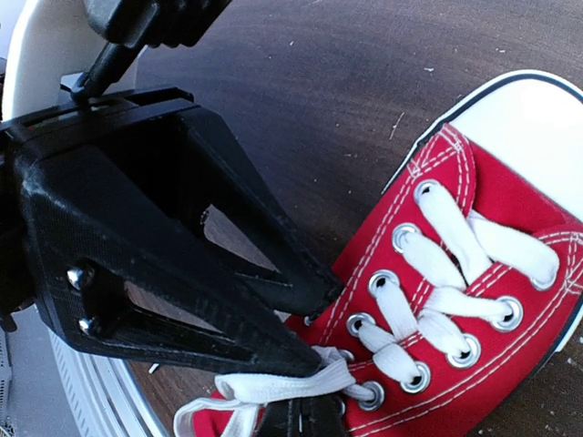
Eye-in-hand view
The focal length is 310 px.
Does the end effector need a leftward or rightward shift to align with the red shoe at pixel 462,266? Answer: right
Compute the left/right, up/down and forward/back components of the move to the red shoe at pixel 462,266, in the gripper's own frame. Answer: right: 4.7 cm / up: 4.1 cm / forward: 0.7 cm
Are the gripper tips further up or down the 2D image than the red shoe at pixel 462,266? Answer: down
